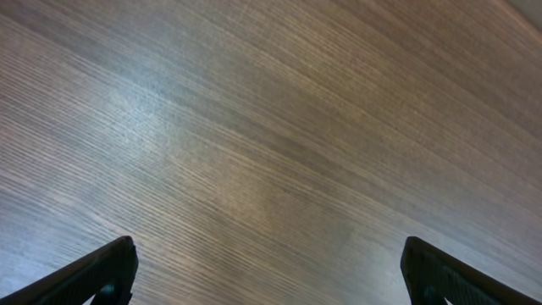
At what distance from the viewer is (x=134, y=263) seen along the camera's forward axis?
0.095 meters

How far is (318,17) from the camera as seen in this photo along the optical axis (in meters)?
0.243

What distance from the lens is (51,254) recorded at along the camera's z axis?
0.667ft

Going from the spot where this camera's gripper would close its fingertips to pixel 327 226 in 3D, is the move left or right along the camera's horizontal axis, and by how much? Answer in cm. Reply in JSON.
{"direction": "right", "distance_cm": 5.1}

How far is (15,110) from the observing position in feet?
0.647

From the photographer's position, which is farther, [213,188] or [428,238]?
[428,238]

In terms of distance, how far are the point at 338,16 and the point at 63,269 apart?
26.0 cm

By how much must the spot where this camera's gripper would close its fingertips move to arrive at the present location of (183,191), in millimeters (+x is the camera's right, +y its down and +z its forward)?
(-70, -3, 126)

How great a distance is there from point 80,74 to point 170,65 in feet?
0.215

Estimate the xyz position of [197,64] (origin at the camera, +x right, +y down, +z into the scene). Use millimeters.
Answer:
(-60, -72, 222)

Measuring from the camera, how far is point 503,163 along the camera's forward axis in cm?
28.6

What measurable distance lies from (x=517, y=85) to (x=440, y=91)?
0.317 ft

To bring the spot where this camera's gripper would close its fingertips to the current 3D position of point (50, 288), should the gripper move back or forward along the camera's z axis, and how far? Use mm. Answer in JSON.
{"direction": "back", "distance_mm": 35}

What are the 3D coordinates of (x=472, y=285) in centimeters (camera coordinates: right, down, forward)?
(4.7, 3.1, 6.3)

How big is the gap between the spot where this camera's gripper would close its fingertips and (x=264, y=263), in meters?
0.154

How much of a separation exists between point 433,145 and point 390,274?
131mm

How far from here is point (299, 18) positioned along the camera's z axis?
0.239m

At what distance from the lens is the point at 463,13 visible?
0.898ft

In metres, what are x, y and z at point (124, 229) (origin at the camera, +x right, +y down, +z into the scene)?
(-0.115, 0.059, 0.213)

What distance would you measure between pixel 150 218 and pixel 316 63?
0.622 ft

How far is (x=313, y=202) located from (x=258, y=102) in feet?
0.325

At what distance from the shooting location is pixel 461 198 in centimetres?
27.6

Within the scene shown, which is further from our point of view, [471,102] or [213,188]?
[471,102]

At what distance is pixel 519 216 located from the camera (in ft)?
0.957

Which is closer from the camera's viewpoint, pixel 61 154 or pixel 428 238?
pixel 61 154
